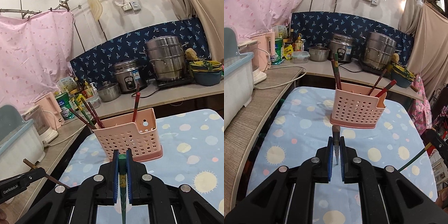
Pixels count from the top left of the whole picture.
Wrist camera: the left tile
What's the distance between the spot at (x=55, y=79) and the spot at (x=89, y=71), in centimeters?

38.5 cm.

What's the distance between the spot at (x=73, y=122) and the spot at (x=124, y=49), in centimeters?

82.9 cm.

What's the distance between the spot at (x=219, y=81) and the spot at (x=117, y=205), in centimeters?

90.6 cm.

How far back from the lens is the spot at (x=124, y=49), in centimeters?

110.7 cm.

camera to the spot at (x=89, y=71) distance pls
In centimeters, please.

132.3 cm.

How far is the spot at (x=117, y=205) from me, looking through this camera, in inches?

10.0 in.

